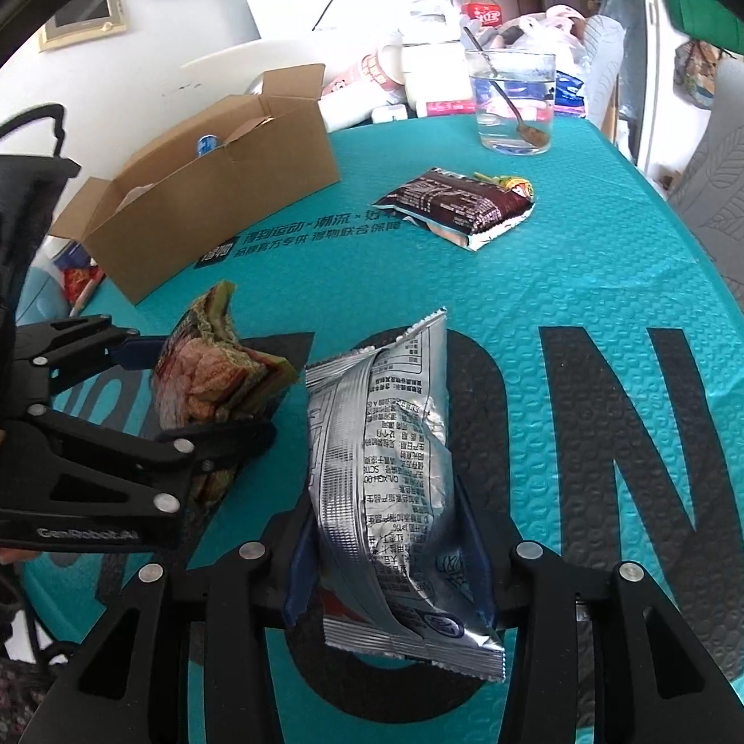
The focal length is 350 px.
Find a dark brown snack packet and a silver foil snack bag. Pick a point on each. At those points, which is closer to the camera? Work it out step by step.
Dark brown snack packet: at (455, 206), depth ≈ 18.7 cm
Silver foil snack bag: at (392, 474), depth ≈ 8.9 cm
Depths: 8.9 < 18.7
Answer: silver foil snack bag
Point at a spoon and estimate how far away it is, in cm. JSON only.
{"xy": [532, 135], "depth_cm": 24.4}
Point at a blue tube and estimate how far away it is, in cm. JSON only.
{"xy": [205, 142], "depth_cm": 28.8}
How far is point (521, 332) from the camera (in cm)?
15.9
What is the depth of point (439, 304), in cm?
17.7
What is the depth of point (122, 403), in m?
0.193
